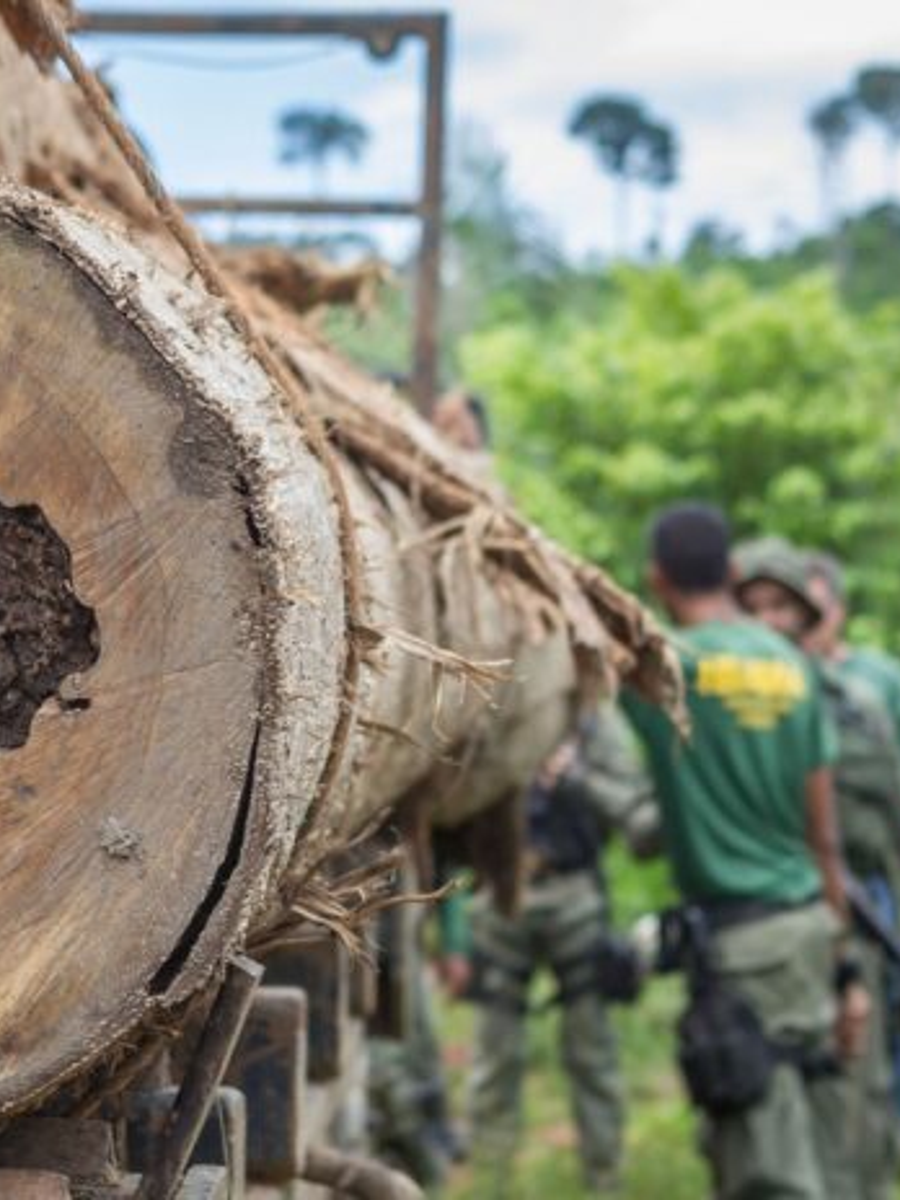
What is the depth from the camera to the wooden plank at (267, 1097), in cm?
280.1
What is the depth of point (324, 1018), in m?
3.592
